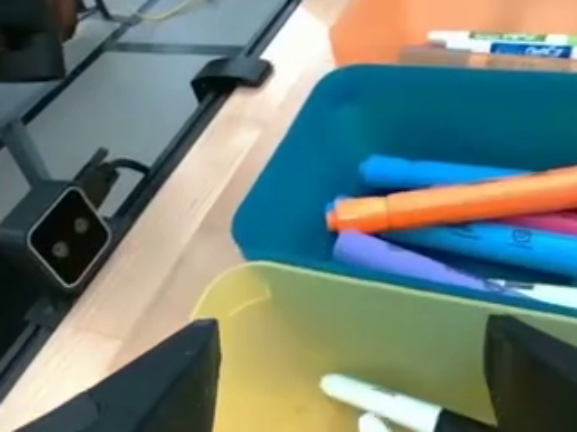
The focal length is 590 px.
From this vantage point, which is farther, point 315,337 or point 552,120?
point 552,120

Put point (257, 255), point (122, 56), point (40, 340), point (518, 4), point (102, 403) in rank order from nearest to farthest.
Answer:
point (102, 403) → point (257, 255) → point (40, 340) → point (518, 4) → point (122, 56)

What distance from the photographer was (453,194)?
267mm

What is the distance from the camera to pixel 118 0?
2.74 metres

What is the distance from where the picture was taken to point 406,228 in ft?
0.89

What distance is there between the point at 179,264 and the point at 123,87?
1976mm

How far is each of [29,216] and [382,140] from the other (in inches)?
7.37

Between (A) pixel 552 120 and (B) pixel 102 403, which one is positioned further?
(A) pixel 552 120

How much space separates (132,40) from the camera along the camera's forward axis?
242.0cm

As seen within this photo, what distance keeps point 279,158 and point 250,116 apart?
0.491 ft

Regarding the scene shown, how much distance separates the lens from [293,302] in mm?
224

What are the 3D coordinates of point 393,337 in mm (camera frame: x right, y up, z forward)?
(39, -45, 213)

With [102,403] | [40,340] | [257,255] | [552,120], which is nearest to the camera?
[102,403]

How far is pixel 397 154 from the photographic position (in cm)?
31.6

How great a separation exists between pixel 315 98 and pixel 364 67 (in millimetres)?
29

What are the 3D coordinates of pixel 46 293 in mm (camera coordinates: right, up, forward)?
(-132, -43, 316)

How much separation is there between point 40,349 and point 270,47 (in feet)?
0.93

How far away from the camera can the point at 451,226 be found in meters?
0.27

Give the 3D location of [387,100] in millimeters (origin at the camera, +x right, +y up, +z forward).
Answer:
(50, 58, 297)

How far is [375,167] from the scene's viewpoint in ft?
1.02

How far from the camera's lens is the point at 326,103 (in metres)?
0.30

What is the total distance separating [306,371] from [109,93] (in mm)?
2077

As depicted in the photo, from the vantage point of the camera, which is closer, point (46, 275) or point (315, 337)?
point (315, 337)
